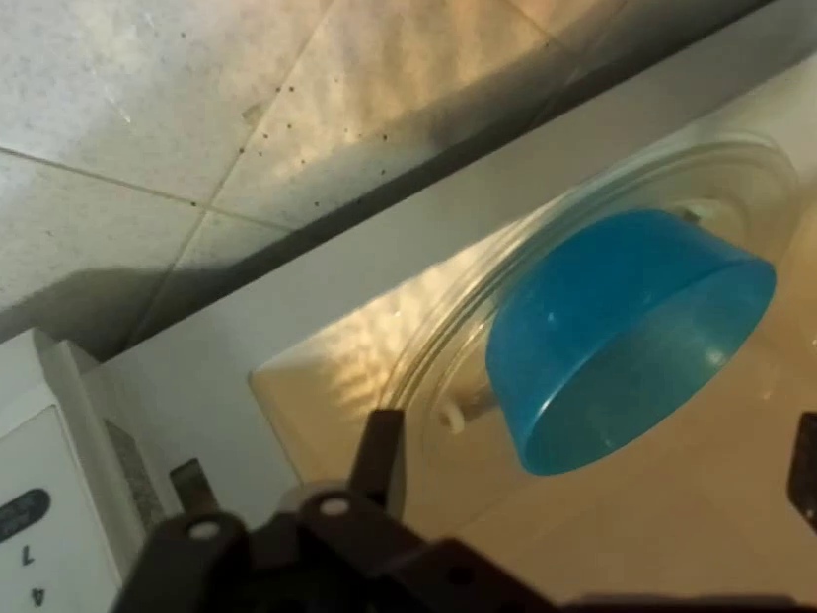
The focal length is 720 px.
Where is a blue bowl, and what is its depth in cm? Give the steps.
Location: (631, 312)
Edges: (503, 413), (728, 244)
Size in pixels = √((728 − 503)² + (413 − 244)²) = 281 px
Actual size ≈ 9.7 cm
Distance from the camera = focal length × actual size ÷ size in pixels = 720 × 9.7 ÷ 281 = 24.9 cm
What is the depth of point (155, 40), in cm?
18.9
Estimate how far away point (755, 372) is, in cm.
48.9
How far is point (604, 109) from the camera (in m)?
0.265
